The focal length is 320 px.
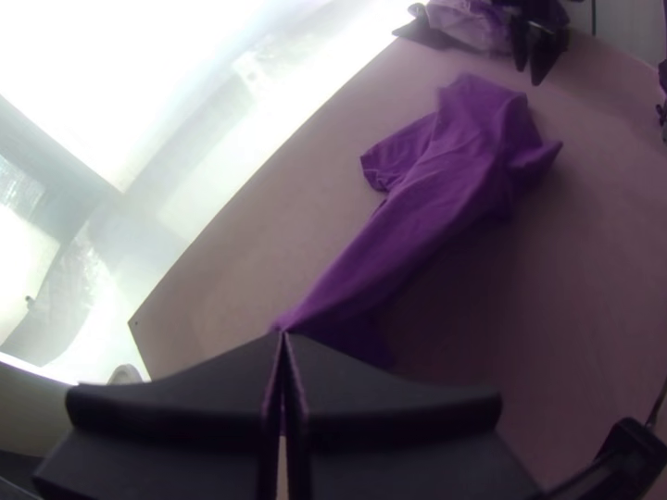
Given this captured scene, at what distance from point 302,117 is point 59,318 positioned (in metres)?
0.77

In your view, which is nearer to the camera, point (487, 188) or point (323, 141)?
point (487, 188)

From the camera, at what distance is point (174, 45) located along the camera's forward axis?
1.507ft

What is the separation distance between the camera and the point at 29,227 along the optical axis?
0.41 m

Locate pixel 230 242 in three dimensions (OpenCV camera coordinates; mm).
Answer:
(-180, -14, 539)

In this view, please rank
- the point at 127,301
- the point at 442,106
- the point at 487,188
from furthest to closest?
1. the point at 127,301
2. the point at 442,106
3. the point at 487,188

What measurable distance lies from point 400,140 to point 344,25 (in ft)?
1.45

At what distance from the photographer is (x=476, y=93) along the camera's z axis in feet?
1.39

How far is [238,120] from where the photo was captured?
2.090 ft

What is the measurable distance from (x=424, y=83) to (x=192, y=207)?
56.5 cm

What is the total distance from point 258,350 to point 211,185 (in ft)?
2.19

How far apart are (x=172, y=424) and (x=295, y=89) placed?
2.532 feet

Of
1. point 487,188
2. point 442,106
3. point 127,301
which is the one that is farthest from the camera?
point 127,301

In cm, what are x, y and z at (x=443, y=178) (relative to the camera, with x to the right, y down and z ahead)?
(12.3, -7.8, 33.4)

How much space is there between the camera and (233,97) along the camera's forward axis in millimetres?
601

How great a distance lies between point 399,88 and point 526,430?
598 millimetres

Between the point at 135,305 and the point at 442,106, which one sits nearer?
the point at 442,106

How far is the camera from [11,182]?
1.139 ft

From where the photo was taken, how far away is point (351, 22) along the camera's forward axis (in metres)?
0.68

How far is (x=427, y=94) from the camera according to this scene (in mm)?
534

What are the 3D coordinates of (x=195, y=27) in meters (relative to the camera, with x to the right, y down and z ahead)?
(-0.244, -0.437, 0.465)

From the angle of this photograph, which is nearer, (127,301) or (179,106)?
(179,106)

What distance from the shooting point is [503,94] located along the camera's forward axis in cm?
40.6
